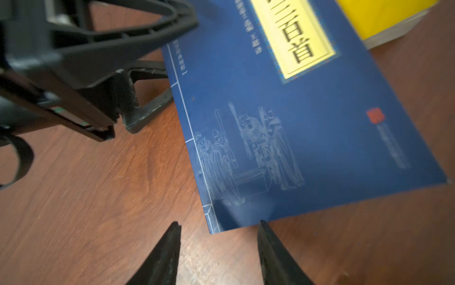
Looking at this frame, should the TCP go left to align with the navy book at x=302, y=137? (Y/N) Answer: N.
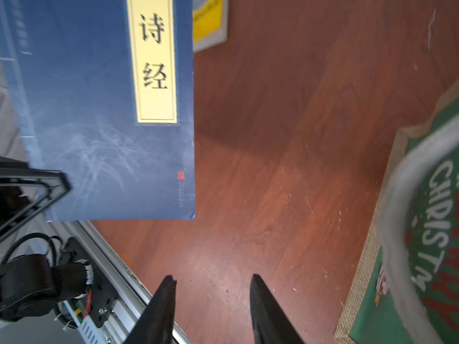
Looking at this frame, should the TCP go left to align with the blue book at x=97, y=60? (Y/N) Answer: Y.
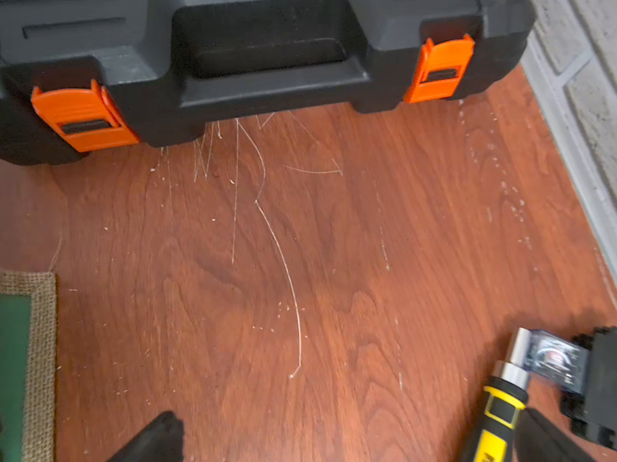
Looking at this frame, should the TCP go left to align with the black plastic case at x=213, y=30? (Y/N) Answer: Y.
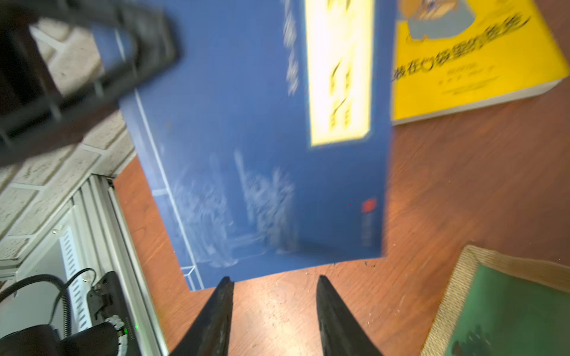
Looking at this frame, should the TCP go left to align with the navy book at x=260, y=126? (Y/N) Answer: Y.
